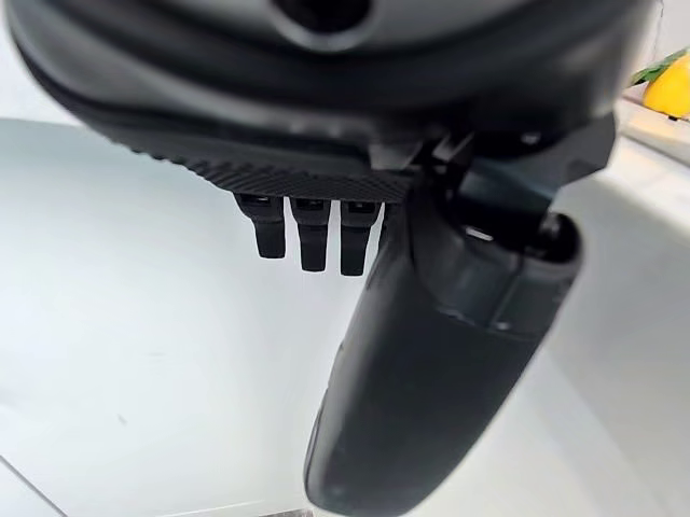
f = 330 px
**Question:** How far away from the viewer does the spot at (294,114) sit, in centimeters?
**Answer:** 4.9cm

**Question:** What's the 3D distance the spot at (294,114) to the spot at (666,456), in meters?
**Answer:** 0.204m

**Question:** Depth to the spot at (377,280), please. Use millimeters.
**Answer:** 68mm

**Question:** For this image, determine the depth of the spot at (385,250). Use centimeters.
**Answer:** 6.7cm

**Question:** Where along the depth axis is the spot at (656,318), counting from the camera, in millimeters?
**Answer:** 137mm

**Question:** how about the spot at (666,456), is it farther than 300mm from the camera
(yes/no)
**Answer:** no

